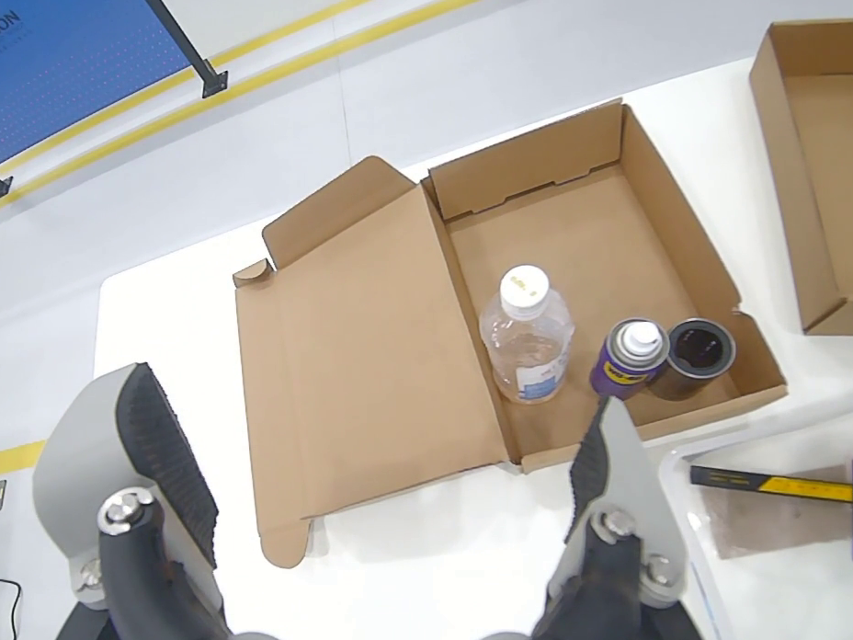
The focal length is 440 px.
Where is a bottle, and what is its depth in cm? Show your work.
Pixel: (528, 336)
Endpoints: (486, 347), (572, 320)
Size in pixels = sqrt((572 - 486)^2 + (347 - 320)^2) = 90 px
Real size ≈ 6.3 cm
Depth = focal length * real size / size in pixels = 440 * 6.3 / 90 = 30.8 cm
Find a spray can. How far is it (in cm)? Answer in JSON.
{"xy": [630, 358], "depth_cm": 32.4}
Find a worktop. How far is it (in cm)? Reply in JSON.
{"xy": [187, 336], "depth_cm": 57.8}
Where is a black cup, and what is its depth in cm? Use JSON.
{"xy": [698, 354], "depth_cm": 35.0}
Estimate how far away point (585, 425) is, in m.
0.413
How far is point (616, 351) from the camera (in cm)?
33.1
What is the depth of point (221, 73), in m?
2.105
